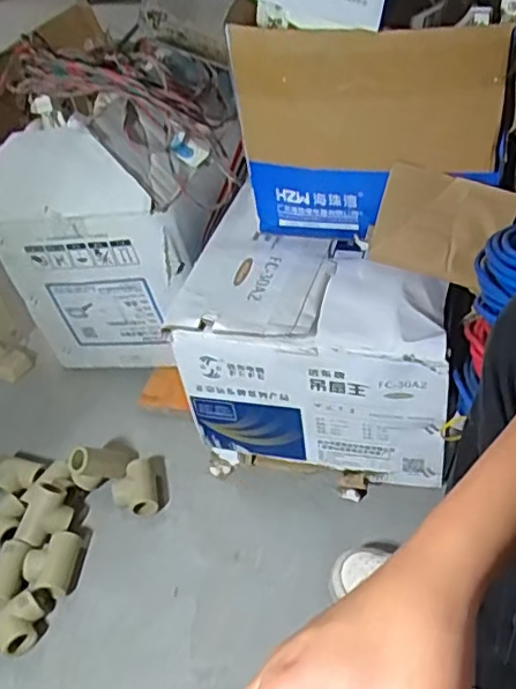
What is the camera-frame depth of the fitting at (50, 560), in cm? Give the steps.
Edges: (73, 532), (53, 597)
Real size across the line of sight: about 7.8 cm
Size in the image = sqrt((73 - 53)^2 + (597 - 532)^2) = 68 px
Focal length: about 660 px
Depth = focal length * real size / size in the image = 660 * 7.8 / 68 = 75.7 cm
